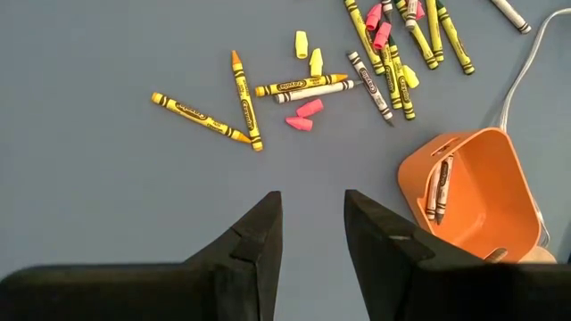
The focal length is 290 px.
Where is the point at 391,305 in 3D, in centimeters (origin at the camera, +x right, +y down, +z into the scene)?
(2.5, 3.5, 7.0)

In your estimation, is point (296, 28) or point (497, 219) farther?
point (497, 219)

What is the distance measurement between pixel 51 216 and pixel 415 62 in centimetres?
36.9

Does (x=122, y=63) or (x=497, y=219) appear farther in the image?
(x=497, y=219)

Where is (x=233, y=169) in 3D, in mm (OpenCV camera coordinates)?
(-49, 8, 272)

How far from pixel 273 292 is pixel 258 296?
2.3 cm

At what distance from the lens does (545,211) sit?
1.266ft

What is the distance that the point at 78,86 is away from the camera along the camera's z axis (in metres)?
0.233

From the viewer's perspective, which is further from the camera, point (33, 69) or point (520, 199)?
point (520, 199)

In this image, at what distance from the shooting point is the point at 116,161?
0.809ft

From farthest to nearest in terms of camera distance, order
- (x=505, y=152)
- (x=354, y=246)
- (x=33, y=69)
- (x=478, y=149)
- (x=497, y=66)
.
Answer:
(x=497, y=66) → (x=478, y=149) → (x=505, y=152) → (x=33, y=69) → (x=354, y=246)

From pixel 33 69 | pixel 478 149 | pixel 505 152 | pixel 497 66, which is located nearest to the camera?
pixel 33 69

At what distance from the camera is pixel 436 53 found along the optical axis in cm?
30.5

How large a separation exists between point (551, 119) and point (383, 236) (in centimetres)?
43.4

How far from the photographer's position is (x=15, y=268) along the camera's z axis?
23.8cm

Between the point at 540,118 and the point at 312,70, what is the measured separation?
30.7 cm

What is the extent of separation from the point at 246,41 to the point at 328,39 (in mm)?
79

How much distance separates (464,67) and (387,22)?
0.340 feet

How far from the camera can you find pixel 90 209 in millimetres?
246

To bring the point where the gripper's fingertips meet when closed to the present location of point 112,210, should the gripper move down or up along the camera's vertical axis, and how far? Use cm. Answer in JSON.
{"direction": "down", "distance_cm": 2.5}

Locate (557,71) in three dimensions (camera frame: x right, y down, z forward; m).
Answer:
(0.334, -0.110, 0.356)

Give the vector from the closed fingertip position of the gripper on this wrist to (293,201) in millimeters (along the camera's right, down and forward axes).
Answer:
(-3, 22, 183)

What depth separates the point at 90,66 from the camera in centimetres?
23.3

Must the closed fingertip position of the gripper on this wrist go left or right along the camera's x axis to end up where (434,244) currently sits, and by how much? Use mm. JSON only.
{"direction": "right", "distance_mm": 23}

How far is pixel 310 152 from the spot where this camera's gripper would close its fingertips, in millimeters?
183

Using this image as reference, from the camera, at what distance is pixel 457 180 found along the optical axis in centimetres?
33.8

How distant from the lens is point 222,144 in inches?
10.51
